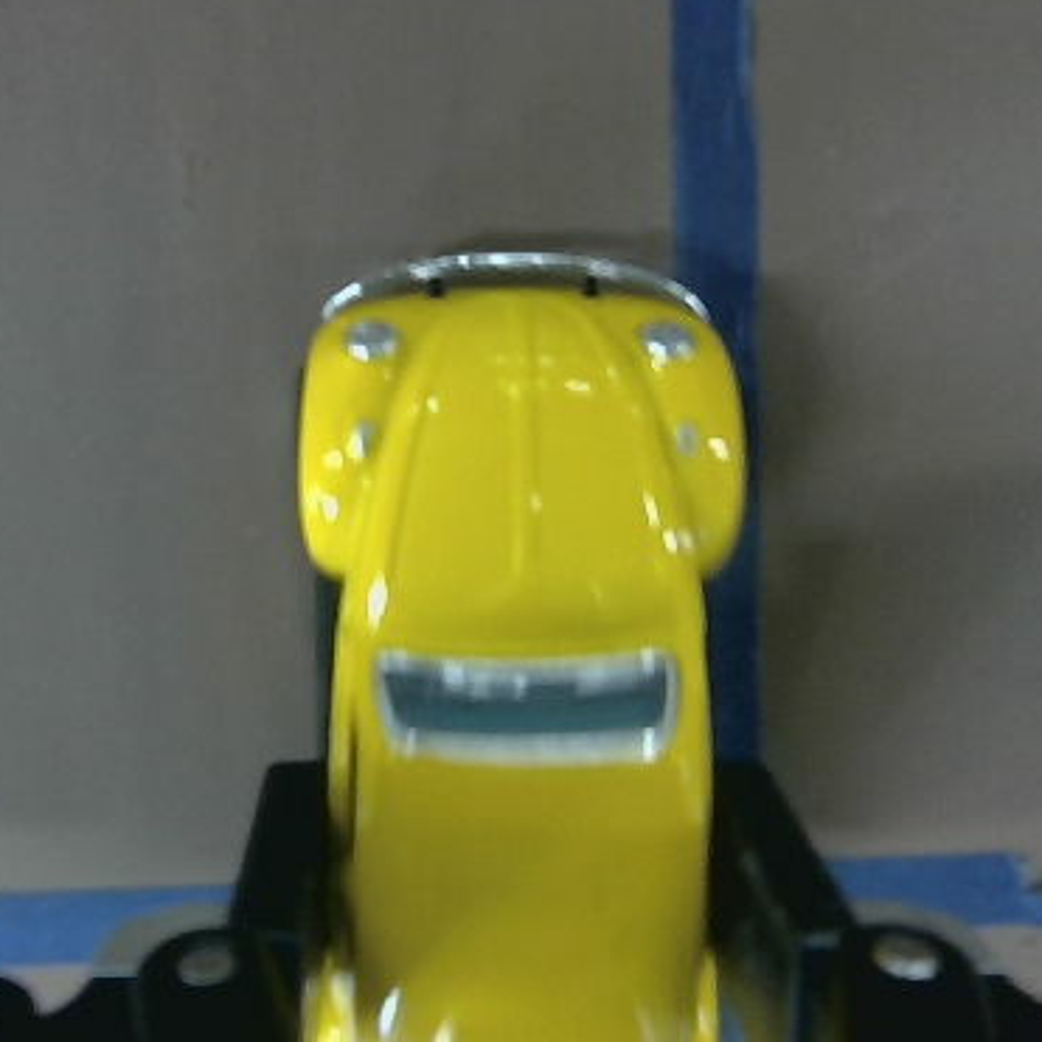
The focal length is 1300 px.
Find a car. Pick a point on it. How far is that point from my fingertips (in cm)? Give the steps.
Where the fingertips would meet: at (515, 840), depth ≈ 16.0 cm
Car: at (523, 417), depth ≈ 13.1 cm
Ahead = object depth - fingertip depth = 13.1 - 16.0 = -2.9 cm
Right of the fingertips ≈ -0.1 cm
Down from the fingertips ≈ -5.3 cm
Straight-line distance = sqrt(ahead^2 + right^2 + down^2) = sqrt((-2.9)^2 + (-0.1)^2 + (-5.3)^2) = 6.0 cm
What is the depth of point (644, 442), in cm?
13.1
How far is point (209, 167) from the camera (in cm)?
15.3
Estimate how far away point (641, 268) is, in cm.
15.5
